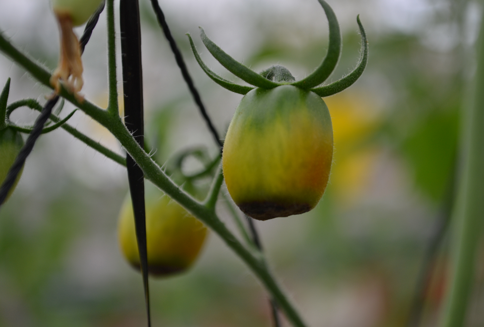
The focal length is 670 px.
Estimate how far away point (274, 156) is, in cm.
16.7
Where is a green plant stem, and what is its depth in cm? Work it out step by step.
Position in the image: (68, 129)
Edges: (15, 102), (125, 162)
Size in the image = sqrt((125 - 15)^2 + (162 - 102)^2) = 125 px
True size ≈ 3.5 cm
Depth = focal length * true size / size in the image = 670 * 3.5 / 125 = 18.8 cm
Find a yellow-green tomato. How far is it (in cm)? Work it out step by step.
Position in the image: (278, 152)
Edges: (265, 219), (291, 85)
Size in the image = sqrt((291 - 265)^2 + (219 - 85)^2) = 136 px
True size ≈ 3.5 cm
Depth = focal length * true size / size in the image = 670 * 3.5 / 136 = 17.2 cm
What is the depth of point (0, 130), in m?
0.182
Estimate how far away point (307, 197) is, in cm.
17.0
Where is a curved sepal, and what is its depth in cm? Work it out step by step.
Position in the image: (236, 66)
Edges: (200, 30), (272, 88)
Size in the image = sqrt((272 - 200)^2 + (88 - 30)^2) = 92 px
True size ≈ 2.4 cm
Depth = focal length * true size / size in the image = 670 * 2.4 / 92 = 17.5 cm
